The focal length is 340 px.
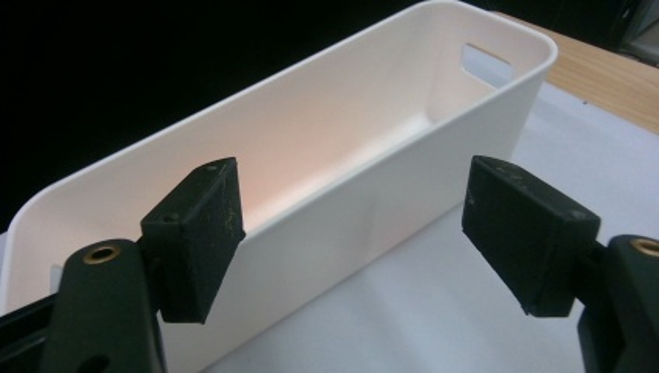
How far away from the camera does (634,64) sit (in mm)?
320

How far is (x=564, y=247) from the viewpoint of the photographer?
7.2 centimetres

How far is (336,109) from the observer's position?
23.7 cm

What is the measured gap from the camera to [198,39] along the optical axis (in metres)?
0.458

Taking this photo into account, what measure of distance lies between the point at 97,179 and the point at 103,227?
0.034 meters

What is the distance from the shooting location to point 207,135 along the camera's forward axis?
200 mm

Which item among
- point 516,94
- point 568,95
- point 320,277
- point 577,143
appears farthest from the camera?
point 568,95

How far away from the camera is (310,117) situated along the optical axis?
0.229m

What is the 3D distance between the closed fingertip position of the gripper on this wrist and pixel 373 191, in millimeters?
48

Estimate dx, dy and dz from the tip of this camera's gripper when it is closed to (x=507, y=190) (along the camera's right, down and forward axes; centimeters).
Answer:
(3.7, -0.7, -2.7)

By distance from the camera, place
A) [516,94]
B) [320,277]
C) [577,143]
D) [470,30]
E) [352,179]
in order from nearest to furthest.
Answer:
[352,179] → [516,94] → [320,277] → [470,30] → [577,143]

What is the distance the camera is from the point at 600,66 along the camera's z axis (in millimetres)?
328

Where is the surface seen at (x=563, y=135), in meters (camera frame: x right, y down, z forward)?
(0.179, -0.039, 0.254)

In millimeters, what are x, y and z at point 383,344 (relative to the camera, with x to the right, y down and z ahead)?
(31, 88, 189)

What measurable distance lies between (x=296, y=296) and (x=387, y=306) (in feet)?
0.183

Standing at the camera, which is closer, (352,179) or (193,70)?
(352,179)

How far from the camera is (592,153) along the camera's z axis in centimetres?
24.0

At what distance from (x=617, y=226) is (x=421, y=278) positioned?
12.3 centimetres

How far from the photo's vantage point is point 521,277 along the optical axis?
0.081m

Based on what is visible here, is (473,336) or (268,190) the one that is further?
(268,190)

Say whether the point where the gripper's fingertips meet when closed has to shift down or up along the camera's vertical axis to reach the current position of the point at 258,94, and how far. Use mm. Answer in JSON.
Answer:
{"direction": "up", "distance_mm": 64}

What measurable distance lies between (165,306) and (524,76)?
0.174 m

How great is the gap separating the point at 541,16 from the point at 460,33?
1.360 meters

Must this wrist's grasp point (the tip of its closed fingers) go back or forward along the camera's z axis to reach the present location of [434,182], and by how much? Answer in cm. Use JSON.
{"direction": "forward", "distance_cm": 7.1}

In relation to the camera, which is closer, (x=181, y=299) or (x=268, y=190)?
(x=181, y=299)

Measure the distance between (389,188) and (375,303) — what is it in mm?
80

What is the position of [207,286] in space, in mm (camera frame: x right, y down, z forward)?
(-29, 24, 81)
